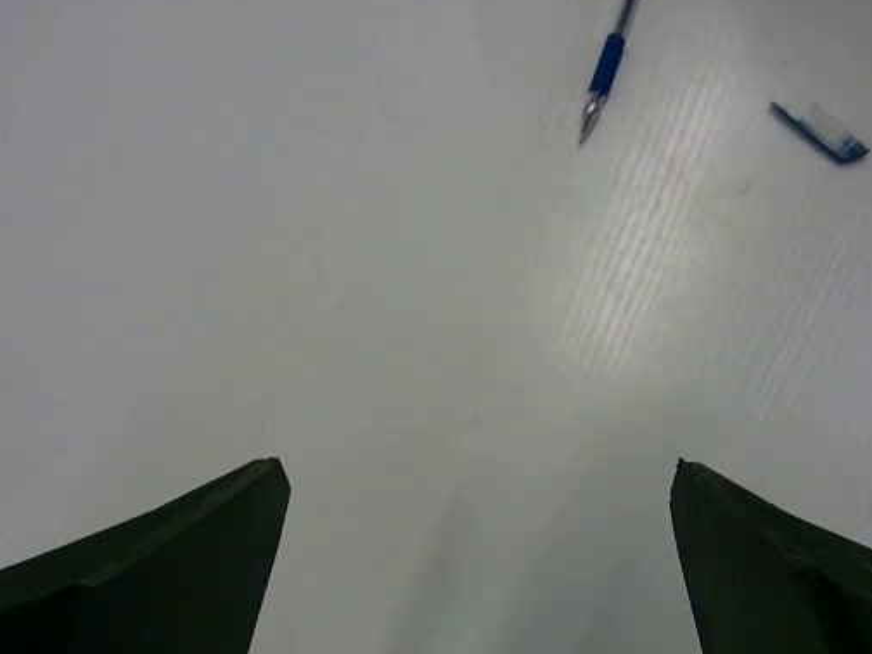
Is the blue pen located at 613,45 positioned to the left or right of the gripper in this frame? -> right
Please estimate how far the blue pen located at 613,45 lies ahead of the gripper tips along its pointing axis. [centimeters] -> 26 centimeters
